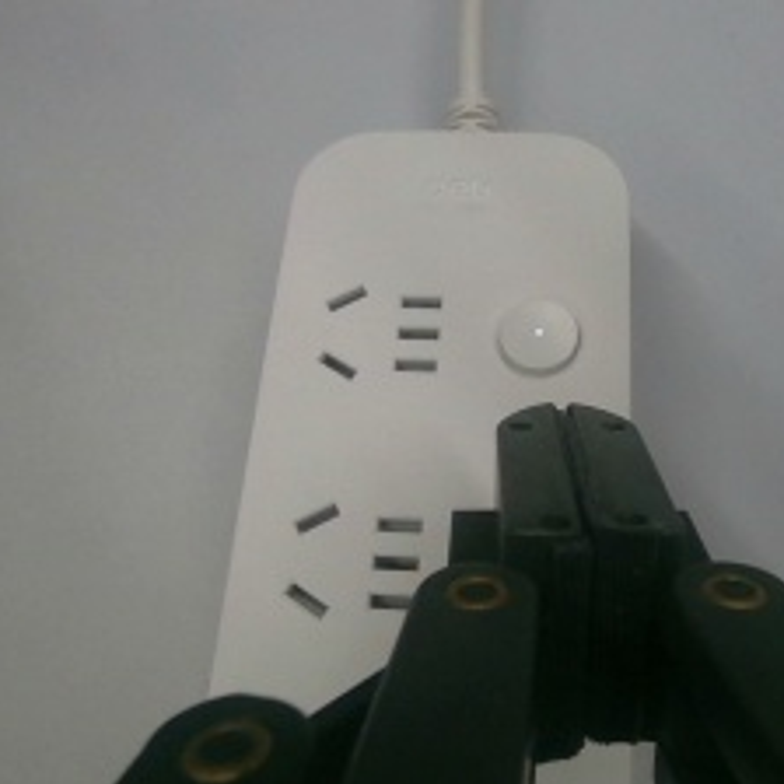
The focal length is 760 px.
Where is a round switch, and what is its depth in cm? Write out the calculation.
Pixel: (537, 323)
Edges: (498, 337), (579, 337)
Apparent span = 579 - 498 = 81 px
True span ~ 1.5 cm
Distance = focal length * true span / apparent span = 760 * 1.5 / 81 = 14.1 cm
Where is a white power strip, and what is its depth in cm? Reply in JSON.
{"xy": [449, 306], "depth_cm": 14.3}
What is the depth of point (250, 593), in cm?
12.7
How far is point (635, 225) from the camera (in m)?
0.184
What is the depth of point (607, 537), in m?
0.075
